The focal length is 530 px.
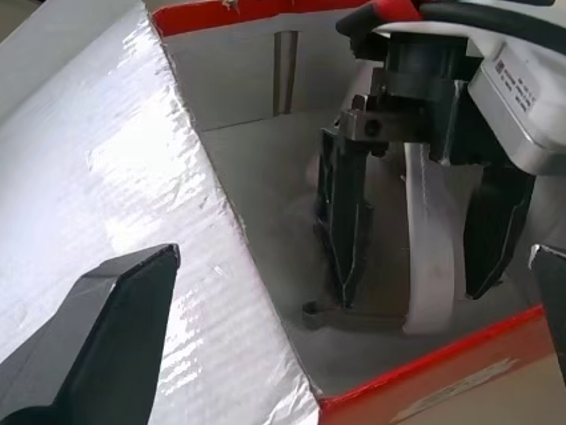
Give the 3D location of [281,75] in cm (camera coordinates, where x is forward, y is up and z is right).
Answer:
(30.1, 7.7, 0.0)

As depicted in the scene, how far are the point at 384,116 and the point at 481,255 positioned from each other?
76 mm

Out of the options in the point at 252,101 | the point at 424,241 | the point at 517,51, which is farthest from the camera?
the point at 252,101

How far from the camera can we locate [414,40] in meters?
0.18

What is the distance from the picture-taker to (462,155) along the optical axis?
0.602 feet

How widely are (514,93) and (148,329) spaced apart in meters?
0.11

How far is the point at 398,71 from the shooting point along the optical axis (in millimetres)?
189

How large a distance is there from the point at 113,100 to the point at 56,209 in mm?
51

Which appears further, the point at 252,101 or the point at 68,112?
the point at 252,101

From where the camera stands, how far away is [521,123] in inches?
5.44

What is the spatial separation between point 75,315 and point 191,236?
10.4 cm

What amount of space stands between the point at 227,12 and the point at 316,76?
6.9 cm

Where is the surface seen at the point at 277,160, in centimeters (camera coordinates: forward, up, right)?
(30.4, 2.9, -0.3)

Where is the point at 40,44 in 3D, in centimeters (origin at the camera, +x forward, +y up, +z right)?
(24.8, 7.7, -11.0)

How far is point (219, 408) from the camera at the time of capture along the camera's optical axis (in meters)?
0.15

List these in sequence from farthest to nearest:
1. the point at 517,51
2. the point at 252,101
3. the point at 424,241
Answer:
the point at 252,101 > the point at 424,241 > the point at 517,51

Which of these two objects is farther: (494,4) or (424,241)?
(424,241)

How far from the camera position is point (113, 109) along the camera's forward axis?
221mm

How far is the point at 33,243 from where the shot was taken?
214mm

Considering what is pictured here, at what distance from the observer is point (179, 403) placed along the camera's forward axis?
0.15 metres

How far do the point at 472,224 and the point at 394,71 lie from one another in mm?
74

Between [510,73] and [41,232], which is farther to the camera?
[41,232]

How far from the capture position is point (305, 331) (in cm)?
24.0
